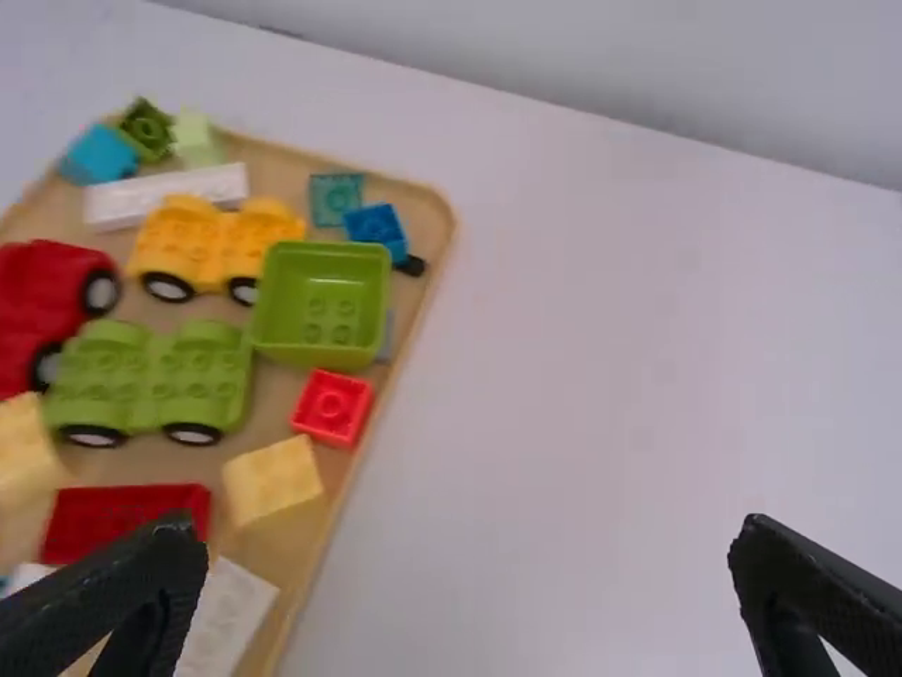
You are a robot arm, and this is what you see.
Measured from the camera, the closer of the green open box and the pale yellow block is the pale yellow block.
From the image, the width of the small red brick is estimated at 34 millimetres.
